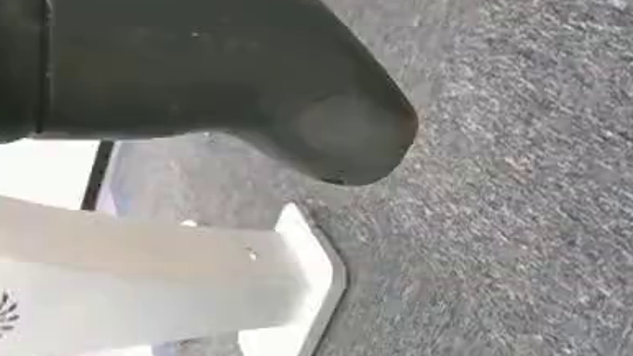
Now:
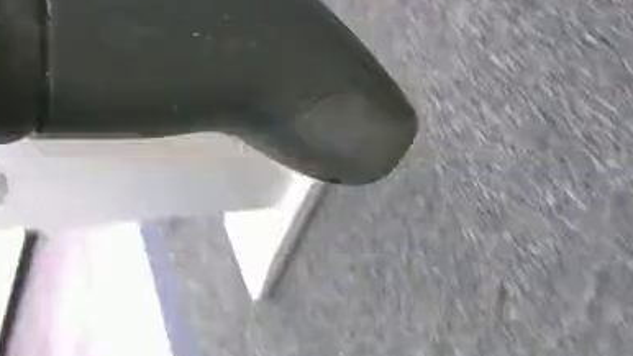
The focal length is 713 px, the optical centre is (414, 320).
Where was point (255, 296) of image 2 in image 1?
out of view
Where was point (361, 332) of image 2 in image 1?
out of view
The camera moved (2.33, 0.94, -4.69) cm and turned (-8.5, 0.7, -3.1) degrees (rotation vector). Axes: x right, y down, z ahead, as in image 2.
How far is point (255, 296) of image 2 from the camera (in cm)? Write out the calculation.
Match in image 1: out of view, so can't triangulate
Estimated depth ≈ 138.3 cm
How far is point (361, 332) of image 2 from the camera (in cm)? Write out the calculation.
Match in image 1: out of view, so can't triangulate
Estimated depth ≈ 110.6 cm
